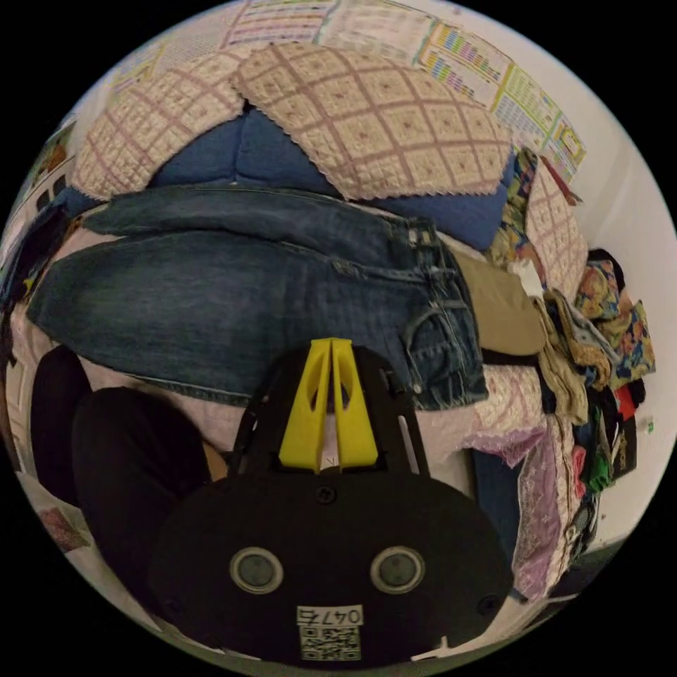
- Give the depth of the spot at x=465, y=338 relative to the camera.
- 39.9 cm.
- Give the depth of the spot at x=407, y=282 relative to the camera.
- 49.3 cm.
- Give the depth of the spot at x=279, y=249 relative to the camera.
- 47.2 cm.
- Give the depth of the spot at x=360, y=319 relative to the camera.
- 41.8 cm.
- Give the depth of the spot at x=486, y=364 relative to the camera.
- 48.0 cm.
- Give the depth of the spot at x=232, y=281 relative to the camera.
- 38.7 cm.
